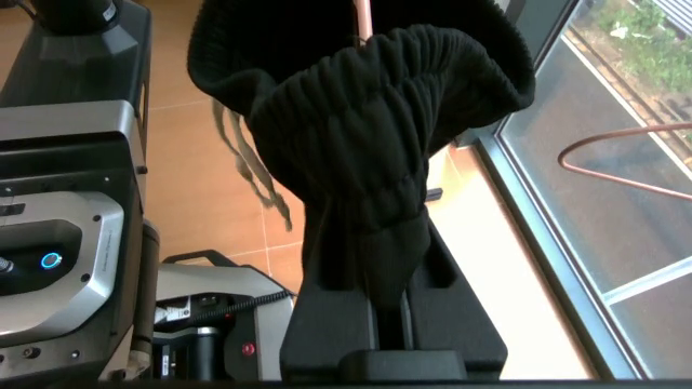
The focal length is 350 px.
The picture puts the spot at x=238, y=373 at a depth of 0.833 m.
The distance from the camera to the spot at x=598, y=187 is 1.168 m.
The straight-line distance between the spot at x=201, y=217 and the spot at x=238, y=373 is 0.652 m.
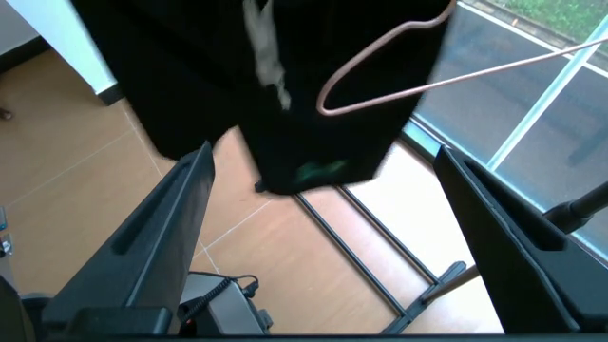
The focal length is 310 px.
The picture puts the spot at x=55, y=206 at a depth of 1.404 m.
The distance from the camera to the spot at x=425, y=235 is 1.175 m.
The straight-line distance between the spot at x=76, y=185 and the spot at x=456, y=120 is 1.755 m.
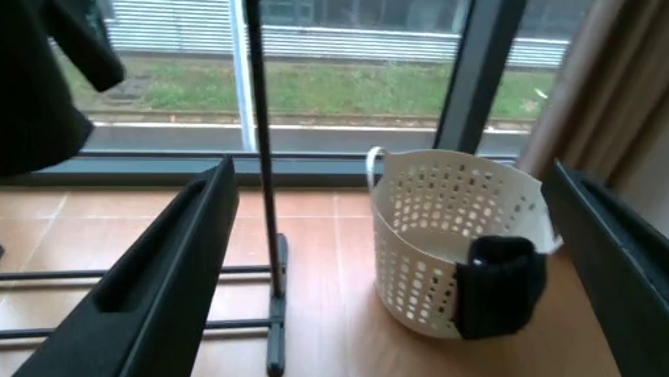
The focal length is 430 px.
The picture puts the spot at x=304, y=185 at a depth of 1.541 m.
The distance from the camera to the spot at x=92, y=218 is 1.399 m.
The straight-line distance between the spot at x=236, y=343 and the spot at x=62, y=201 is 0.831 m.
